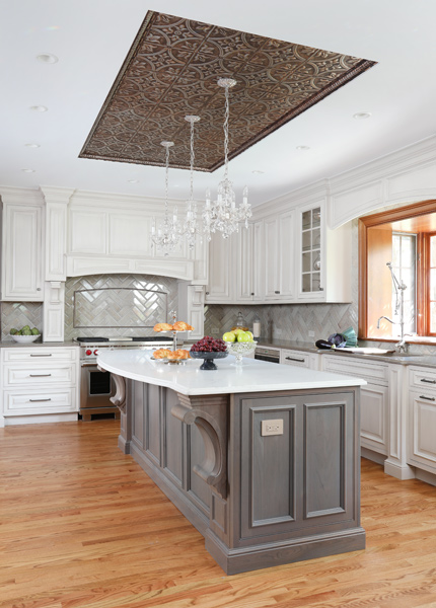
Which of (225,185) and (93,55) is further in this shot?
(225,185)

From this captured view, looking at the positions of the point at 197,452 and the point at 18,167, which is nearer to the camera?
the point at 197,452

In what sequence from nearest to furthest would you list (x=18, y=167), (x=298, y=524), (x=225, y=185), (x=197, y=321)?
(x=298, y=524) → (x=225, y=185) → (x=18, y=167) → (x=197, y=321)

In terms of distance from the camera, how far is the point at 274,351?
577 cm

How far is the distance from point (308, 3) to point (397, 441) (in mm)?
3041

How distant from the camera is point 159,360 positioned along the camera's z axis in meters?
3.64

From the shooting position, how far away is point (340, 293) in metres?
5.39

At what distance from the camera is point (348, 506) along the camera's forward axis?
8.82 feet

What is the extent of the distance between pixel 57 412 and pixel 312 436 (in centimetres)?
386

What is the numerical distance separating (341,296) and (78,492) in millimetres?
3224

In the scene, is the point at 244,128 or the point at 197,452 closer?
the point at 197,452

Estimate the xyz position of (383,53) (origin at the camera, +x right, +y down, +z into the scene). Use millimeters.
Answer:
(894, -1354, 2785)

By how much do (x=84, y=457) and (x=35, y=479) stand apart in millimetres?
598

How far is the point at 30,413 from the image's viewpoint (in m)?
5.61

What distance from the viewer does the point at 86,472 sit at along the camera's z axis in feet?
13.0

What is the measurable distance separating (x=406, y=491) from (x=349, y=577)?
4.49 feet

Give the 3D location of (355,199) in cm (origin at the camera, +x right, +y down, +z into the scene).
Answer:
(132, -101, 497)

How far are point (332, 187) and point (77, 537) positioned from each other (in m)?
4.00

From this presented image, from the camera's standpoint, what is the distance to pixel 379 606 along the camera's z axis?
2172 millimetres

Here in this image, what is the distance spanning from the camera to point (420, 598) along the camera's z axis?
224 centimetres

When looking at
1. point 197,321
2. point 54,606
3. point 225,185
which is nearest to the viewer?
point 54,606

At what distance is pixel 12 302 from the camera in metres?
6.13

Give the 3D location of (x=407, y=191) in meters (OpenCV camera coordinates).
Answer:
(1.57, -0.94, 4.29)
